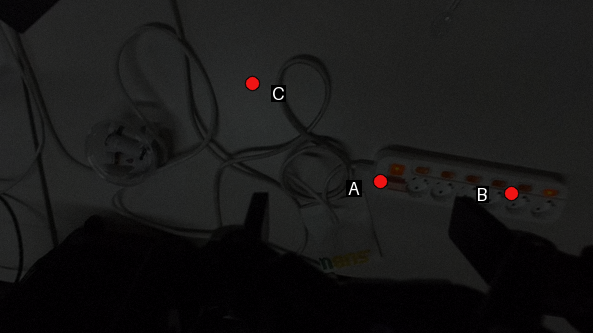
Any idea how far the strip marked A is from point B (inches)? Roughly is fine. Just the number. 8
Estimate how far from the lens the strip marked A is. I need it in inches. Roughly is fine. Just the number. 23
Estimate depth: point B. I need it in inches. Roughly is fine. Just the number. 22
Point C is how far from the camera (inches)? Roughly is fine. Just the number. 23
